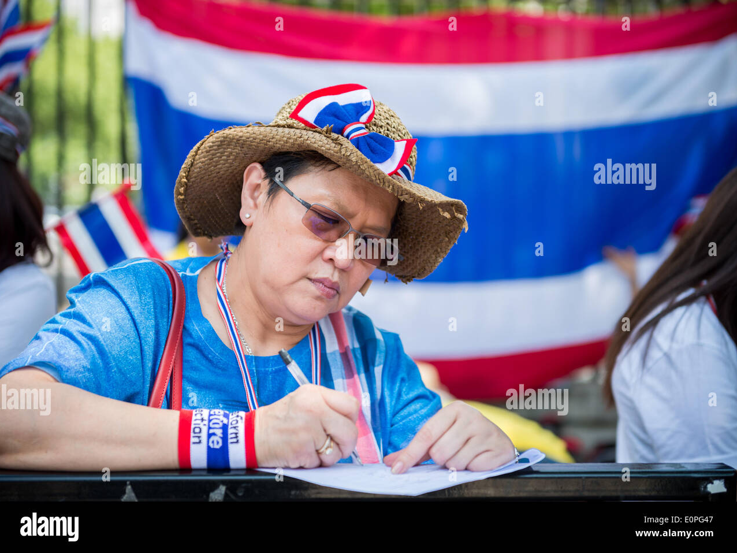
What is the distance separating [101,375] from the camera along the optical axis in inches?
54.4

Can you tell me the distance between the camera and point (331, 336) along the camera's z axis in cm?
176

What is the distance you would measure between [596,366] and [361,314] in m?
3.28

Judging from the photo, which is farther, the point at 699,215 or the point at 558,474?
the point at 699,215

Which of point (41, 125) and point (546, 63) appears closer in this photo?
point (546, 63)

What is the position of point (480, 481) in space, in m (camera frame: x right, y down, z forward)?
(0.18, 0.33, 1.10)

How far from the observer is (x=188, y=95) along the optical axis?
4216 millimetres

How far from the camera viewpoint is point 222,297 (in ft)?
5.48

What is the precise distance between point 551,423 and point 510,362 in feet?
3.48

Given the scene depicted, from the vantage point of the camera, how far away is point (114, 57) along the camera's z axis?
37.5 feet

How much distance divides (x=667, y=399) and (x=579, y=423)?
11.6 feet

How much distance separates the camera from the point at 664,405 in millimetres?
2237

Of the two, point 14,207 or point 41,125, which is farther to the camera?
point 41,125

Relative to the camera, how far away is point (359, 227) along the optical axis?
5.22 ft

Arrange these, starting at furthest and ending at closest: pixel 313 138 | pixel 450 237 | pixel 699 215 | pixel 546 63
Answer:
pixel 546 63, pixel 699 215, pixel 450 237, pixel 313 138

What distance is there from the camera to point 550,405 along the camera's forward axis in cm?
539

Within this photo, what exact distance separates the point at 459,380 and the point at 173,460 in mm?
3530

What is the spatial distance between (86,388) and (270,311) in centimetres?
46

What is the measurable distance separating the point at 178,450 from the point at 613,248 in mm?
3957

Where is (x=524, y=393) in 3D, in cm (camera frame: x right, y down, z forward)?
(105, 78, 462)

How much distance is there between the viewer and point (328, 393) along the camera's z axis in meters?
1.23

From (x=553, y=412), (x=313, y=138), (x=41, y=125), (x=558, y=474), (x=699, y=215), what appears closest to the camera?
(x=558, y=474)

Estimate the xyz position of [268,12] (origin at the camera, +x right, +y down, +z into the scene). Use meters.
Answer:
(-0.63, -1.67, 4.36)
